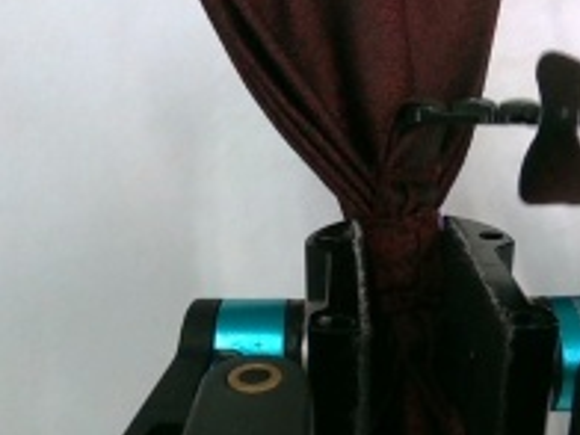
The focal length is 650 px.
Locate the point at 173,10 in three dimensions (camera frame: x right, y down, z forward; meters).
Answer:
(-0.034, -0.061, 0.196)

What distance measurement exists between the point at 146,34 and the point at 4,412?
110 mm

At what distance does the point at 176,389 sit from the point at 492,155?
0.438ft

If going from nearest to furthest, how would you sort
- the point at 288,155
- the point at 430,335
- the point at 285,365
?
1. the point at 285,365
2. the point at 430,335
3. the point at 288,155

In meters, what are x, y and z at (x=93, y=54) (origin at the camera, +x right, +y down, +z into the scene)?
(-0.055, -0.046, 0.190)

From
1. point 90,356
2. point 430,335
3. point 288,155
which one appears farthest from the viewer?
point 288,155

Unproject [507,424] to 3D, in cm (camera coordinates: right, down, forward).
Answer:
(2.8, 2.6, 7.9)

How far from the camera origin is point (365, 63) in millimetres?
115

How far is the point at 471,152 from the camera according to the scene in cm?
18.3

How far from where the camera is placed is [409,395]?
0.341 feet

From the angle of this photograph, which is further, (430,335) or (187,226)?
(187,226)

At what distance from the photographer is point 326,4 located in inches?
4.72

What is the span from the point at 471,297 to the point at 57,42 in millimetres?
149

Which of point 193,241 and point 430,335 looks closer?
point 430,335

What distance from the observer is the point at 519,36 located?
198 mm

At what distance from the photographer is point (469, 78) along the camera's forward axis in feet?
0.412

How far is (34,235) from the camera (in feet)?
0.553

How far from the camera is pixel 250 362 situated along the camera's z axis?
73 mm

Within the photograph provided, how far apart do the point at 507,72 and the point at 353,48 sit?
9.5cm

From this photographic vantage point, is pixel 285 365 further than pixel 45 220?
No

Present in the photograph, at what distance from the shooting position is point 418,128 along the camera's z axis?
0.113 metres

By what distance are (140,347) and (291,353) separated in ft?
0.277

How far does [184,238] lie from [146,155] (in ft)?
0.087
